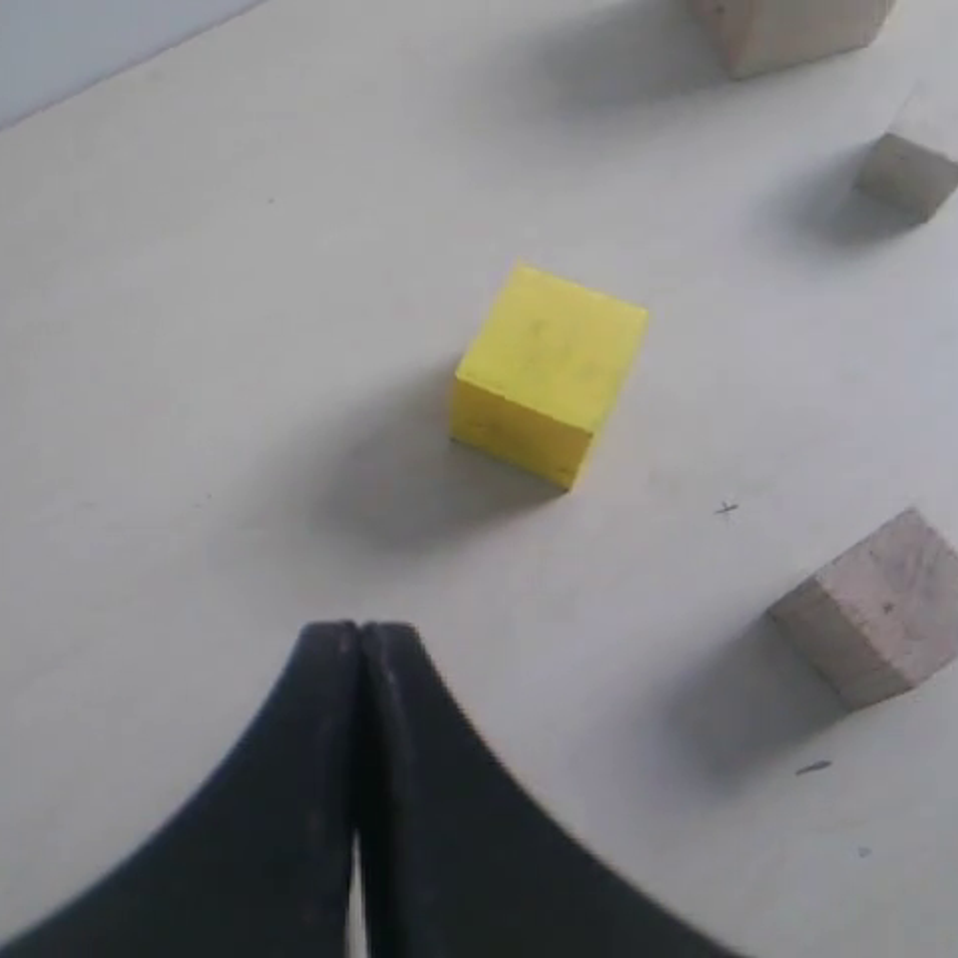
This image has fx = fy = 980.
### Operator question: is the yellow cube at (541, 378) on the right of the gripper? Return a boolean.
True

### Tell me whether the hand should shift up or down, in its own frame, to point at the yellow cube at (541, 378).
Down.

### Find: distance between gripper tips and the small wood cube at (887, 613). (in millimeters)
About 300 millimeters.

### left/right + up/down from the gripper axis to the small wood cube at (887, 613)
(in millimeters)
Right: 186 millimeters; down: 111 millimeters.

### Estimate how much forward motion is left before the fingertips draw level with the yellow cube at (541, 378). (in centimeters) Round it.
About 27 centimeters.

